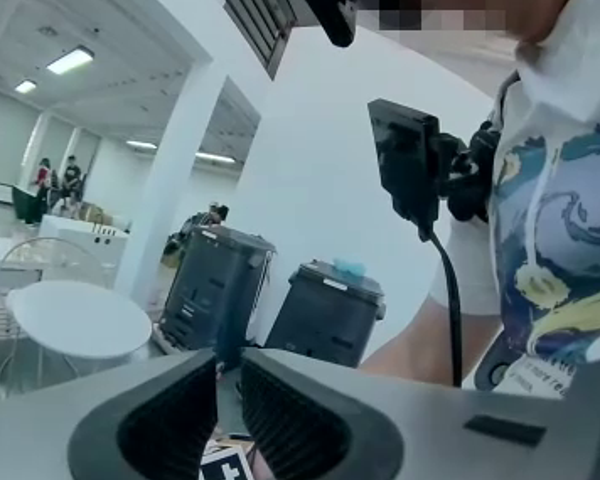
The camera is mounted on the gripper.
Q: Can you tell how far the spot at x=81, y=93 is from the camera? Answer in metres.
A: 3.152 m
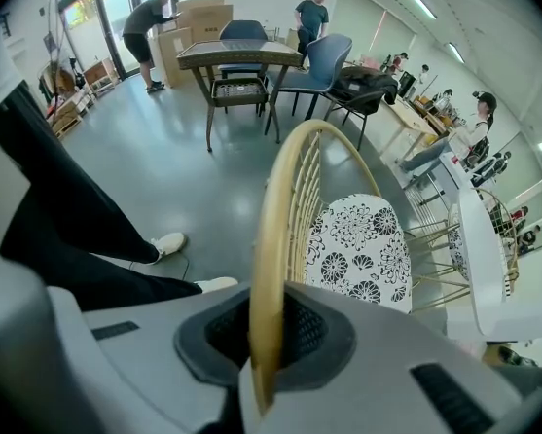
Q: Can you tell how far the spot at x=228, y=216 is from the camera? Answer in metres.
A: 0.871 m
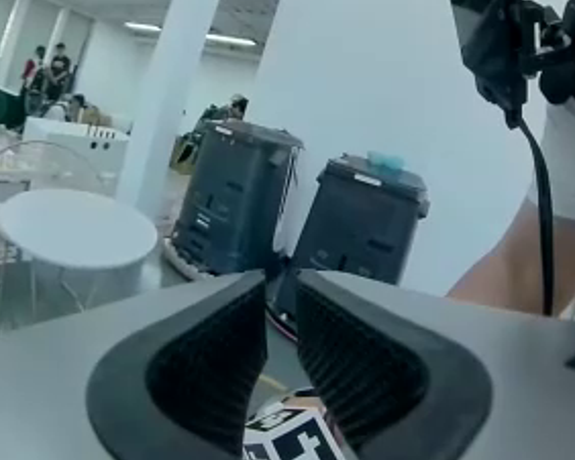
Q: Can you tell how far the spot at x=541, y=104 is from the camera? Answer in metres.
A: 1.729 m
